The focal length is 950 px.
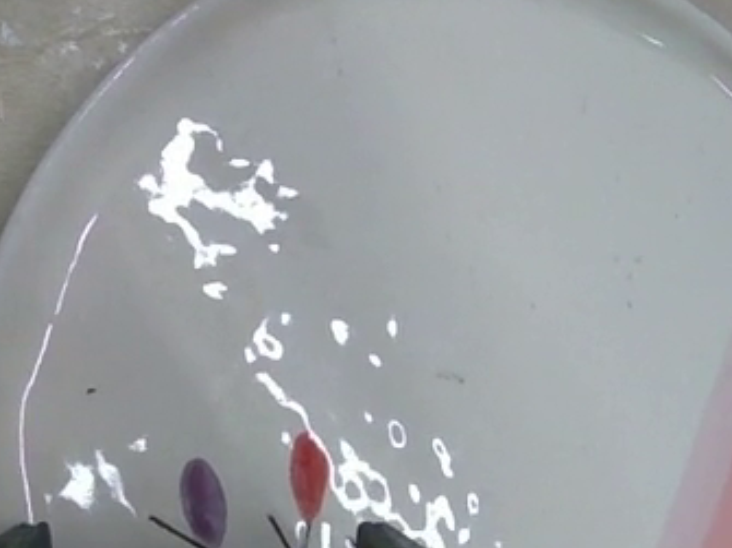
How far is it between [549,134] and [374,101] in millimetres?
40

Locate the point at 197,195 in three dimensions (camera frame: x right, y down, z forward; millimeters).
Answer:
(-31, -14, 170)

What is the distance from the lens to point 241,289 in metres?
0.17

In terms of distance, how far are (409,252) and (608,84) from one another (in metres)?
0.06

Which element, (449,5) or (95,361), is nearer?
(95,361)

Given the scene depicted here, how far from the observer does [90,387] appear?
0.16 m

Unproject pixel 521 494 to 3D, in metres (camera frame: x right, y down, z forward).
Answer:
(0.029, 0.043, 0.191)

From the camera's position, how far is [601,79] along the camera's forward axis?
0.21 m

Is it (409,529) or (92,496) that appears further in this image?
(409,529)

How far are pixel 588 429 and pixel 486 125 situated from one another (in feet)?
0.21

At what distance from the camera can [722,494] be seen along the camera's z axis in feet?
0.70

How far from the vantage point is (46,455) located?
151 millimetres

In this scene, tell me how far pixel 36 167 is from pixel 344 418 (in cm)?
7.2

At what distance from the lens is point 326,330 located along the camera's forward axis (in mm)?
177

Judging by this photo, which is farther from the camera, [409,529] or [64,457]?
[409,529]

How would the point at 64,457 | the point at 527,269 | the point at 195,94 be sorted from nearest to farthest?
the point at 64,457, the point at 195,94, the point at 527,269

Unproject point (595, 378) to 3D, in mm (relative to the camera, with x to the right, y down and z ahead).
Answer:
(46, 22, 204)

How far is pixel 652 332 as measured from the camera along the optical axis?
0.21 metres

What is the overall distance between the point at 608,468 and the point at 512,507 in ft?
0.08

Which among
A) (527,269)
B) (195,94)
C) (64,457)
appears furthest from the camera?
(527,269)

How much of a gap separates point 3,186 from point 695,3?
0.546 ft

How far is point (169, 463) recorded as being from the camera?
16.0cm

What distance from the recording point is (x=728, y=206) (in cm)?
22.6
